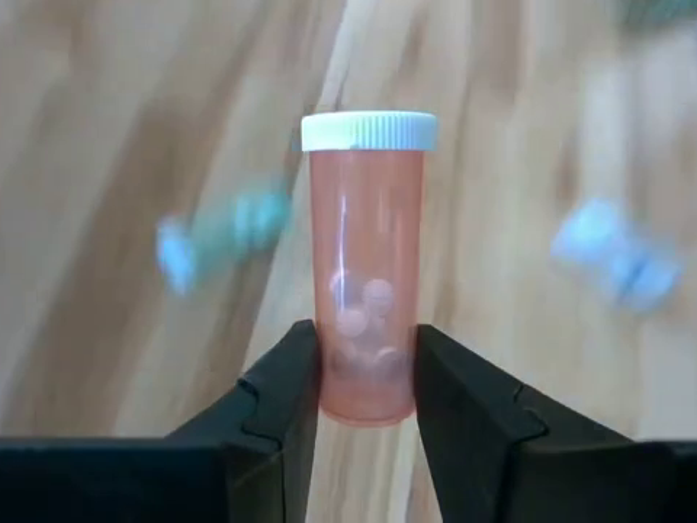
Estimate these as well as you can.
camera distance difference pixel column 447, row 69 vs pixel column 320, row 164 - 22.5 centimeters
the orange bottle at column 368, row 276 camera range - 9.2 centimeters
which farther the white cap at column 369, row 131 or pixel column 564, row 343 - Pixel column 564, row 343
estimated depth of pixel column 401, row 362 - 9.8 centimeters
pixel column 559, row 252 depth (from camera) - 28.7 centimeters
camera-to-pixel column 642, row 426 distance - 26.0 centimeters
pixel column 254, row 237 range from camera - 23.3 centimeters
